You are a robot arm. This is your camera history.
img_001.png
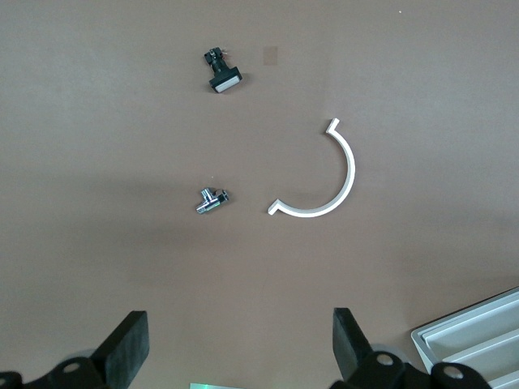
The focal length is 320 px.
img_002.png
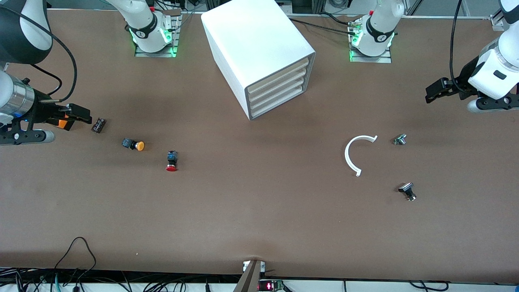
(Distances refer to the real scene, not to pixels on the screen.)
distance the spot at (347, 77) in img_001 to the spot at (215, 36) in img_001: 22 cm
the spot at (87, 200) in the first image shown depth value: 57 cm
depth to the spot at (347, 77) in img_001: 51 cm
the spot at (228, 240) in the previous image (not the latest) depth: 58 cm
